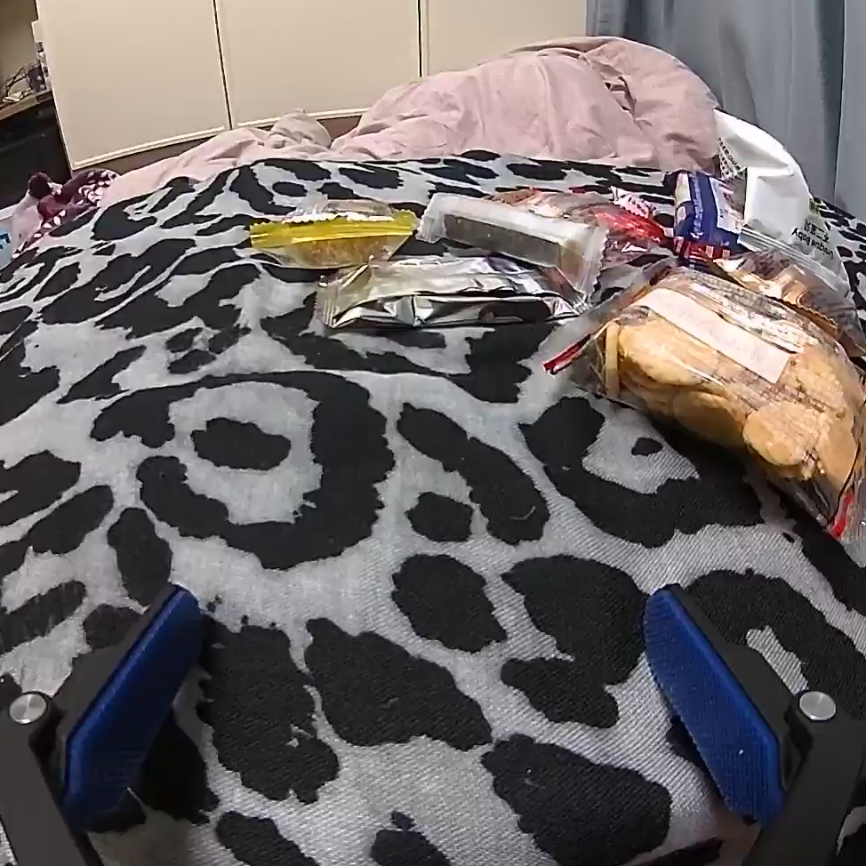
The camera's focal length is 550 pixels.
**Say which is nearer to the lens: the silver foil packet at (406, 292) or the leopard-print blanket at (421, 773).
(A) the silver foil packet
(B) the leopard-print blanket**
(B)

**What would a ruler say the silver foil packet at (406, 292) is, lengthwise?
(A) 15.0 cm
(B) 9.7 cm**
(B)

